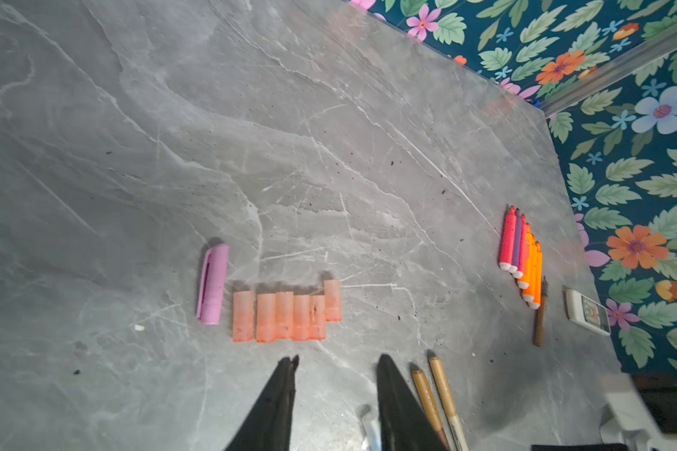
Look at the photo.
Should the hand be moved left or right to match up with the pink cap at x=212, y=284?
The pink cap at x=212, y=284? left.
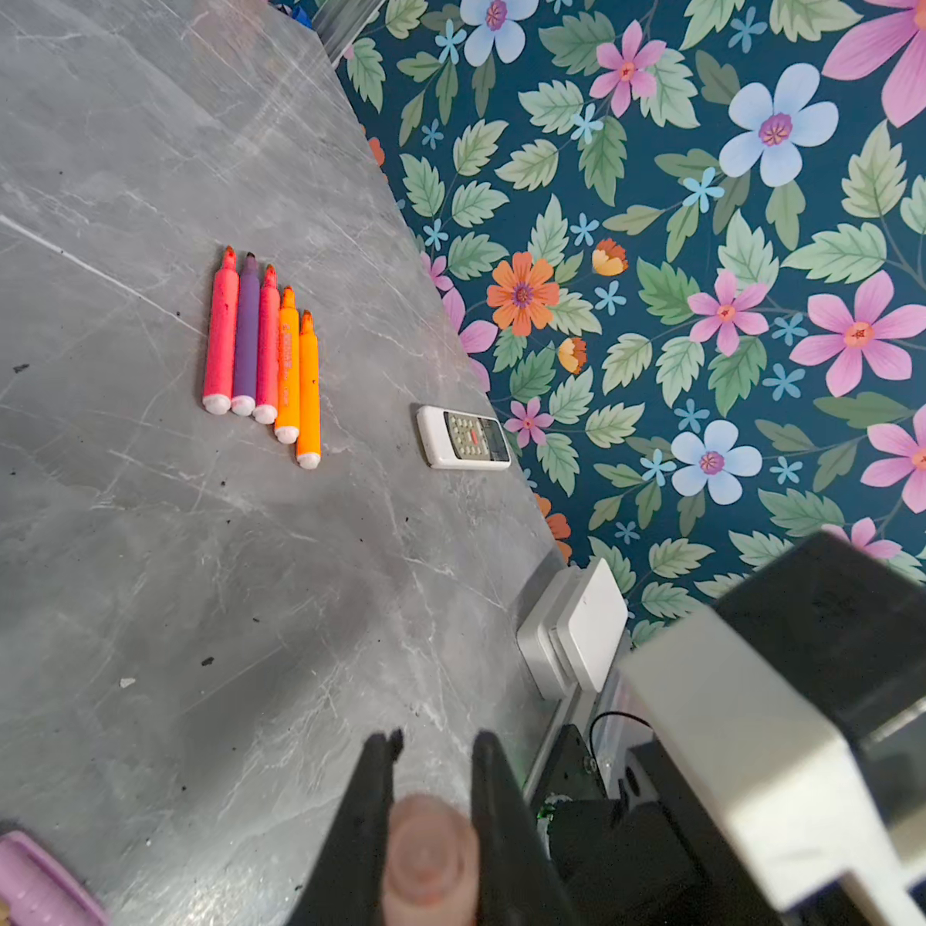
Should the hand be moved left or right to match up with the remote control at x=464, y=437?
The remote control at x=464, y=437? right.
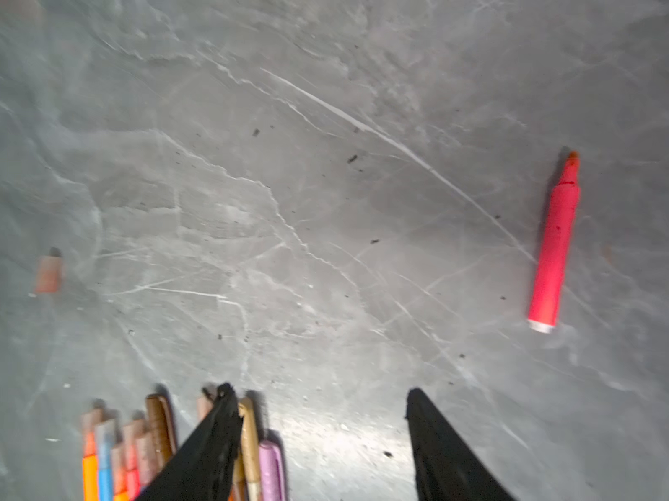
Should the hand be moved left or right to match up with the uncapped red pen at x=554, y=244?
The uncapped red pen at x=554, y=244? right.
